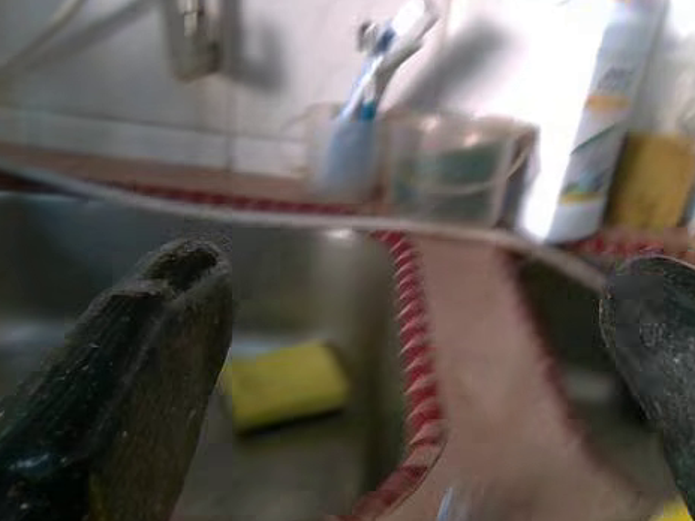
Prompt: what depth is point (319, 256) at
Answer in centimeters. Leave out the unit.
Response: 53.2

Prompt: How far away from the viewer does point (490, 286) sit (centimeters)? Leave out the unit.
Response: 43.9

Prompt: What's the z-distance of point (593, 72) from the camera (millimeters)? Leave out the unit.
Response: 446

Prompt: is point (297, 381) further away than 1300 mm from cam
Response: nope

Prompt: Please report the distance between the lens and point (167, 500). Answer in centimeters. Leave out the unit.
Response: 7.8

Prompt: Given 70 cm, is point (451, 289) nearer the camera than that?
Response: yep

